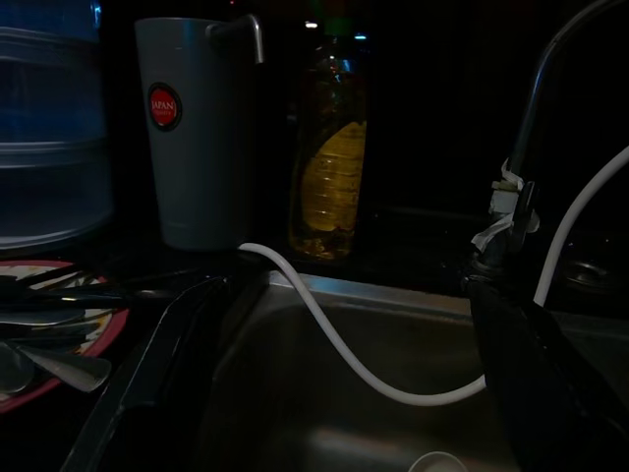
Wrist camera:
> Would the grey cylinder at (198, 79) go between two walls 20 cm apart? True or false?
true
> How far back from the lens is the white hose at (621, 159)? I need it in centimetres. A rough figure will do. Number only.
33
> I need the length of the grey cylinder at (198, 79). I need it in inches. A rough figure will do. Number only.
9
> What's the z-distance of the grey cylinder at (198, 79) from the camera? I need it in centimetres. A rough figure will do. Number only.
39
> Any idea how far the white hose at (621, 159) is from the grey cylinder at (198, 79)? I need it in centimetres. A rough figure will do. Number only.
39
